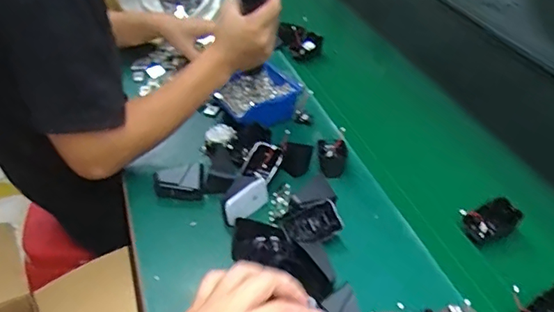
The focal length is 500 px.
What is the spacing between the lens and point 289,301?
0.436m

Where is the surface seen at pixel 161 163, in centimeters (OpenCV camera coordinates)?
(-16.3, 1.0, 70.7)

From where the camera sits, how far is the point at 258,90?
2.709 feet

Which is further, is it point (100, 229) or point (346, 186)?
point (100, 229)

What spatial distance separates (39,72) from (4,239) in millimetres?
240

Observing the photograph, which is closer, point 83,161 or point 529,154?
point 83,161

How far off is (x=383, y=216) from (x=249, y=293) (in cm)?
29.5

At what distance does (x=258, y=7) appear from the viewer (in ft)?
2.217

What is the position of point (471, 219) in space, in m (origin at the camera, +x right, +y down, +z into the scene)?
(0.254, 0.082, 0.651)

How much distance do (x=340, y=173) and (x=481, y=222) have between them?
19.9 centimetres

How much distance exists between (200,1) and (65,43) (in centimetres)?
41.9

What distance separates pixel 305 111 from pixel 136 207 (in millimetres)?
310

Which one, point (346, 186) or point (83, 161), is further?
point (346, 186)

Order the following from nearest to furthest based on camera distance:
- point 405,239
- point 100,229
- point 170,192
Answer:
point 405,239 < point 170,192 < point 100,229

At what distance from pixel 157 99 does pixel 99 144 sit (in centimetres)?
9.4

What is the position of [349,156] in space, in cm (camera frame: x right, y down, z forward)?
(10.7, 0.1, 73.7)

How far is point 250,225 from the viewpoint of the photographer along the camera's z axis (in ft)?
2.045

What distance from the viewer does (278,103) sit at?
78.1 cm

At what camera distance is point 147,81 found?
89.4 centimetres

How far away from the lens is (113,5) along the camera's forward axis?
0.978m

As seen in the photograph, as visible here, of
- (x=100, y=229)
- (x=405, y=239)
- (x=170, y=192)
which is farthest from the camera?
(x=100, y=229)

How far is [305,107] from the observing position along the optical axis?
32.41 inches

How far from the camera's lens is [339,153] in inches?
29.18
